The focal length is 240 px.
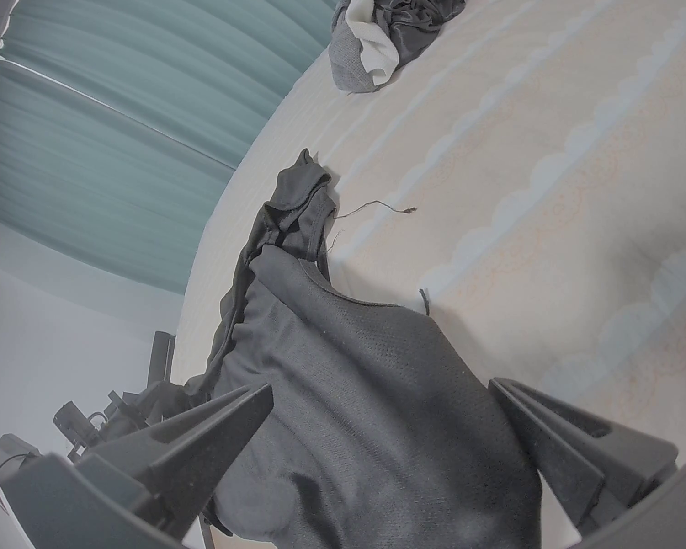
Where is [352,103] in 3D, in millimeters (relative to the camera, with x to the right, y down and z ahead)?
(8, -244, 293)

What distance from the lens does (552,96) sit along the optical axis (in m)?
0.087

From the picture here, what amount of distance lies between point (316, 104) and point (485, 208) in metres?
0.482

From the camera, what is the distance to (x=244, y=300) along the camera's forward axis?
1.073 ft

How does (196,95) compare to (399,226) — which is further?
(196,95)

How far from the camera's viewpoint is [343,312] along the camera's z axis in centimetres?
12.0

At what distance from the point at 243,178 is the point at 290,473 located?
88.1 cm

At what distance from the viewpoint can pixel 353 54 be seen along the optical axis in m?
0.229

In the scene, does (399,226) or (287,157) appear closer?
(399,226)

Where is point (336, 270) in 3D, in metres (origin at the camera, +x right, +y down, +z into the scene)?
(-0.005, -0.003, 0.197)

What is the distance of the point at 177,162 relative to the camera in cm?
140.7

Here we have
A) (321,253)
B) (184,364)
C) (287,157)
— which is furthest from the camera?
(184,364)

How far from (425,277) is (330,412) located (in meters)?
0.104

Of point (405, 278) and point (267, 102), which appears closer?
point (405, 278)

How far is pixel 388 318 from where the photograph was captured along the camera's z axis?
106mm

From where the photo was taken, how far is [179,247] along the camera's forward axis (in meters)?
1.977

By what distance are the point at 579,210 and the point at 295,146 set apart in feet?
1.509

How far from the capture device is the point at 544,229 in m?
0.084

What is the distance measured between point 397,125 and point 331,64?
0.195 metres

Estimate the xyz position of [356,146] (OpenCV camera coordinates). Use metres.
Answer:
(0.012, -0.139, 0.238)

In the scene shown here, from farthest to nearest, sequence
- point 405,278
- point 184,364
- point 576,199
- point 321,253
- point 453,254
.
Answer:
point 184,364, point 321,253, point 405,278, point 453,254, point 576,199

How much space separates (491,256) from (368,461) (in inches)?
4.84

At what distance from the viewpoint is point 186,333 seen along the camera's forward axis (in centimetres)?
76.5
